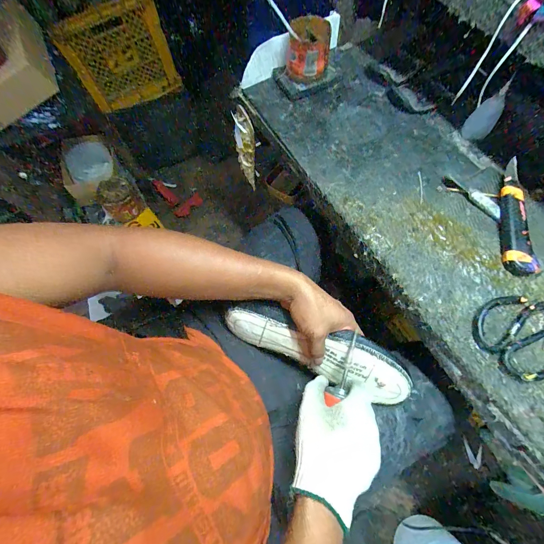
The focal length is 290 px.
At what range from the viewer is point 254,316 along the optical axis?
0.418 meters

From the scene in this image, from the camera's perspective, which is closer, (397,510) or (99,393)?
(99,393)

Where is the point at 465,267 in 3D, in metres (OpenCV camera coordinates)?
(0.274, -0.006, 0.407)

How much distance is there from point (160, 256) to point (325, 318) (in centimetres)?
22.0

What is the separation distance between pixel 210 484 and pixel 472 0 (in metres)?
0.681

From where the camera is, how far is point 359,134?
524mm

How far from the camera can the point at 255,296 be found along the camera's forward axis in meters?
0.390

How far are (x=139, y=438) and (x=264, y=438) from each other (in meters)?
0.180

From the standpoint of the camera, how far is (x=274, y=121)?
564mm

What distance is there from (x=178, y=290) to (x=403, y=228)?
341 millimetres

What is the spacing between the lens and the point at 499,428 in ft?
1.173

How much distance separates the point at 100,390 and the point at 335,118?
0.555 meters

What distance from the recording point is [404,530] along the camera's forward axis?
74.6 cm

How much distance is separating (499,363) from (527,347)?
44 mm

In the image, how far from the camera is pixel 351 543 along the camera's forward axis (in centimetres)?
77.9

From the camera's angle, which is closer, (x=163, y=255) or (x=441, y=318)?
(x=163, y=255)

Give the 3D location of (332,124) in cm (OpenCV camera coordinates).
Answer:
(11.2, -27.5, 53.5)

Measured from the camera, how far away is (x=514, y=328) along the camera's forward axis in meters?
0.362

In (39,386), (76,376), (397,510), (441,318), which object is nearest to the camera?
(39,386)

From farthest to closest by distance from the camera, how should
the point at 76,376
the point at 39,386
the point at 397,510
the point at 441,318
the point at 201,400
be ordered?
1. the point at 397,510
2. the point at 441,318
3. the point at 201,400
4. the point at 76,376
5. the point at 39,386

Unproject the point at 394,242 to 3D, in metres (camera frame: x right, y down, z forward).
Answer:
(0.184, -0.045, 0.433)

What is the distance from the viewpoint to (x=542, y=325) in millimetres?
368

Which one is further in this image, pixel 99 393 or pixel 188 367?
pixel 188 367
